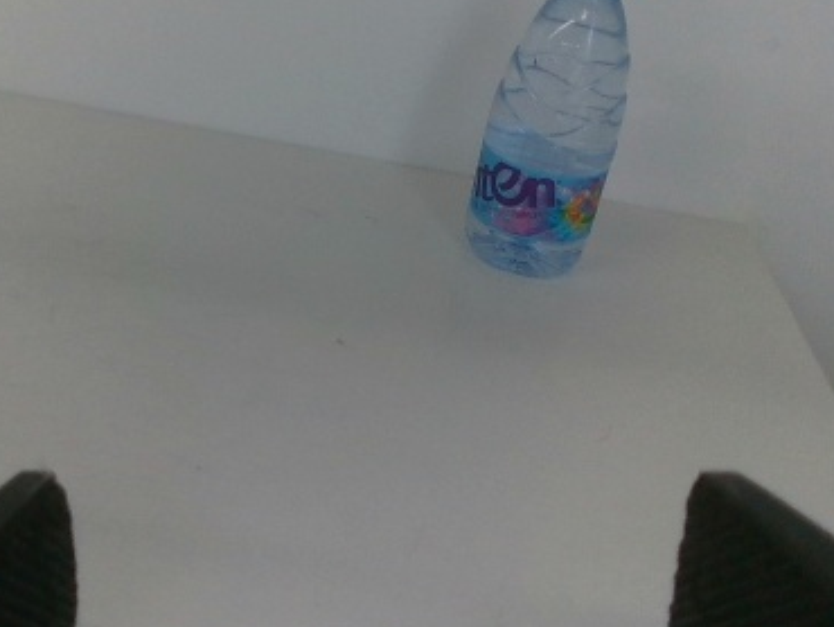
Operator: Which direction and how far sideways to align the fingertips with the bottle (centimetres)? Answer in a sentence.
Robot: I'd say 10.4 cm to the right.
Operator: How far must the jaws travel forward to reach the level of the bottle (centimetres)? Tell me briefly.
Robot: 39.4 cm from the fingertips.
